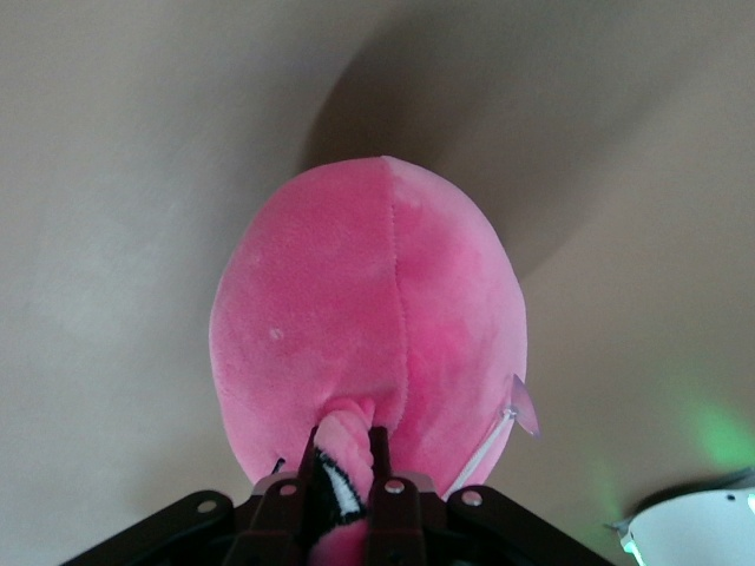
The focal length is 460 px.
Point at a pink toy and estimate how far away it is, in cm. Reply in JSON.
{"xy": [368, 311], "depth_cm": 16.7}
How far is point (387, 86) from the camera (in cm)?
22.1
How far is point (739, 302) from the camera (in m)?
0.325
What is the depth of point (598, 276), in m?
0.305
